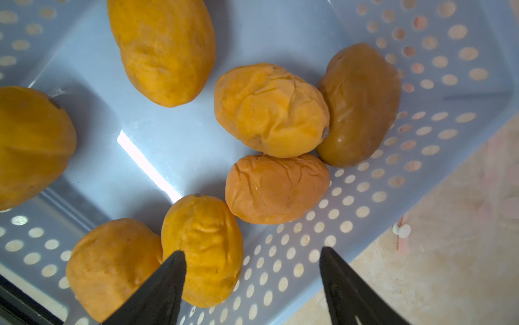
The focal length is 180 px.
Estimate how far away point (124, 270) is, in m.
0.13
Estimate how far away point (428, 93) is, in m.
0.14
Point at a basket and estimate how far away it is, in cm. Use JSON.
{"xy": [438, 84], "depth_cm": 12.7}
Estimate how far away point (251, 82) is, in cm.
11.8
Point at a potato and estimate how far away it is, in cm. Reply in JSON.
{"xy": [208, 239], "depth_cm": 13.5}
